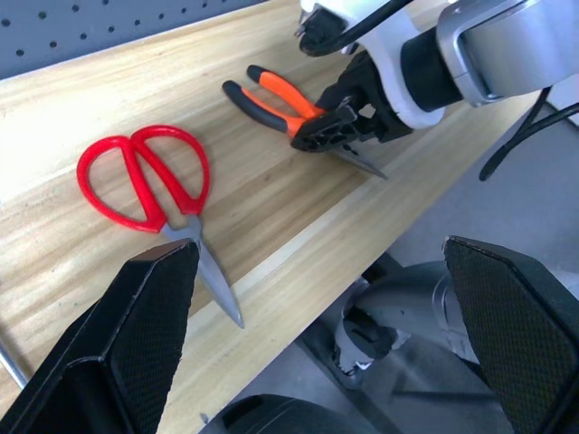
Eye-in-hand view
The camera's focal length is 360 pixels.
The camera depth at pixel (475, 33) is 7 inches.
Seen from the camera, pixel (139, 87) lies at a depth of 12 inches.
Pixel (258, 97) is more remote from the camera than pixel (331, 128) by 3 inches.
